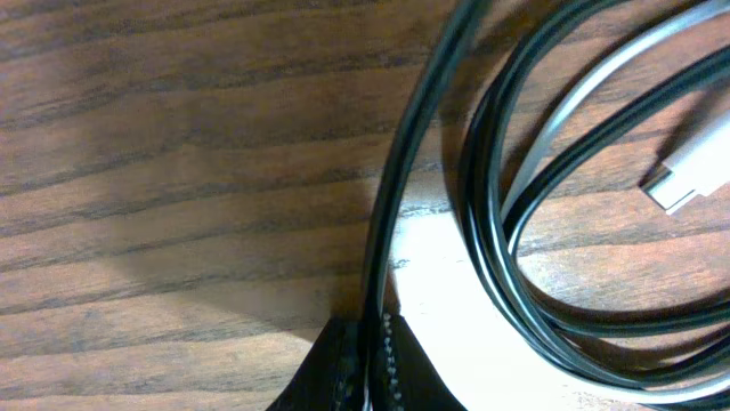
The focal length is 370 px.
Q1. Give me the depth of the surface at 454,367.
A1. 10.2 centimetres

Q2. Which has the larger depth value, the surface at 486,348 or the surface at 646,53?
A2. the surface at 486,348

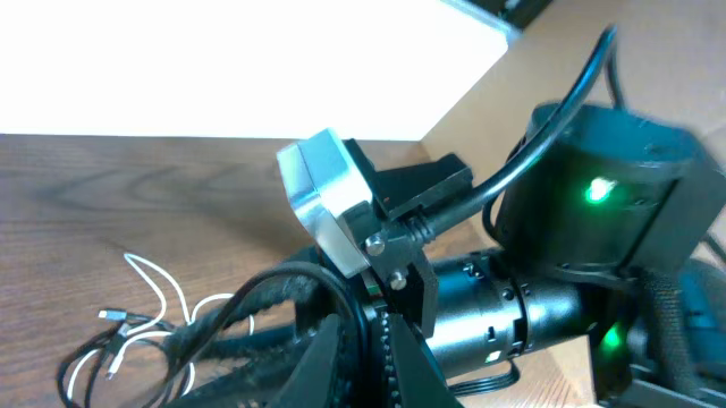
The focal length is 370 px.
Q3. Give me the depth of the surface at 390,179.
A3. 11.6 centimetres

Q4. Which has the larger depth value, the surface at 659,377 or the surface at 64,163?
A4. the surface at 64,163

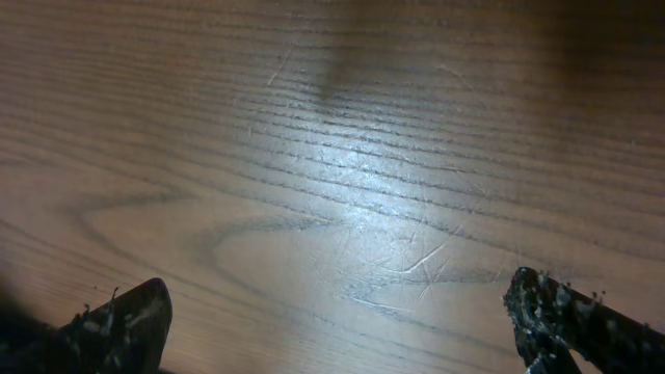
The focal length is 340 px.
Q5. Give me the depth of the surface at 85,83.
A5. 16.7 centimetres

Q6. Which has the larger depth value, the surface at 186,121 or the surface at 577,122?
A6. the surface at 186,121

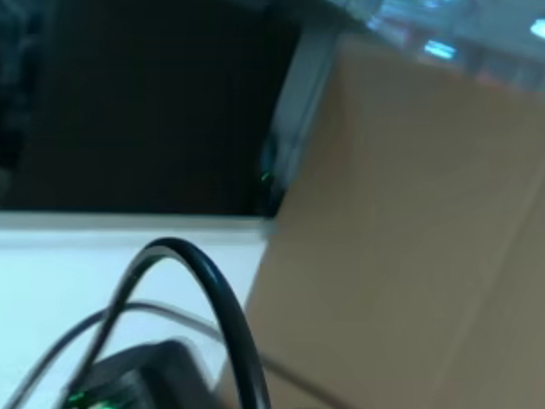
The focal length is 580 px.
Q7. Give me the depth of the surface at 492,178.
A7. 89.9 centimetres

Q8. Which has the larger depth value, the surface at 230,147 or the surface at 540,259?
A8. the surface at 230,147

